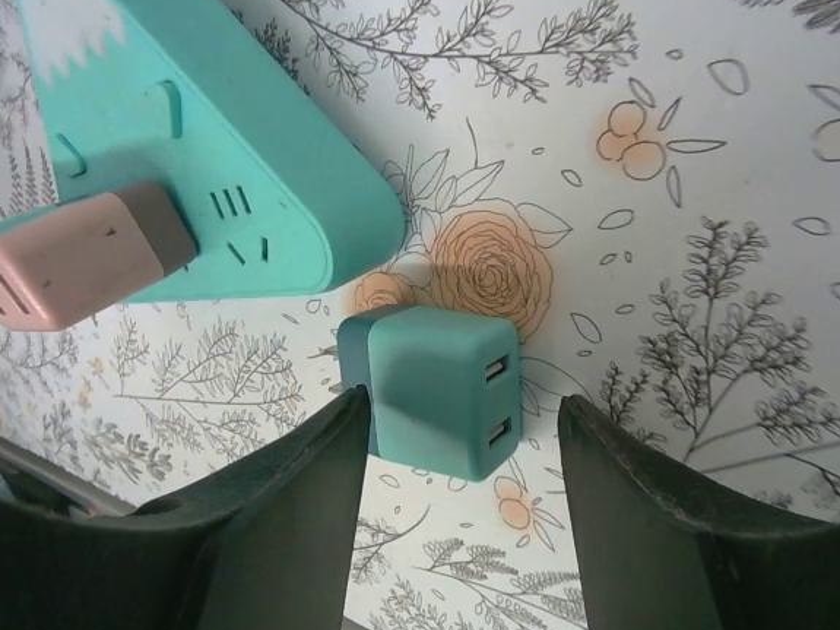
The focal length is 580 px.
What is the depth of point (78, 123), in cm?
18.0
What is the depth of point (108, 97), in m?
0.165
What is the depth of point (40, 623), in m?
0.041
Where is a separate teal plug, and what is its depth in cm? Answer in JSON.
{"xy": [434, 391], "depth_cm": 14.5}
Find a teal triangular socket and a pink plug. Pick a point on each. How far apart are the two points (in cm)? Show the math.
Teal triangular socket: pixel (221, 114), depth ≈ 14.4 cm
Pink plug: pixel (66, 269), depth ≈ 14.4 cm
Gap across the image ≈ 5.5 cm
Depth gap = 14.4 − 14.4 = 0.0 cm
Straight-line distance = √(gap across the image² + depth gap²) = √(5.5² + 0.0²) = 5.5 cm
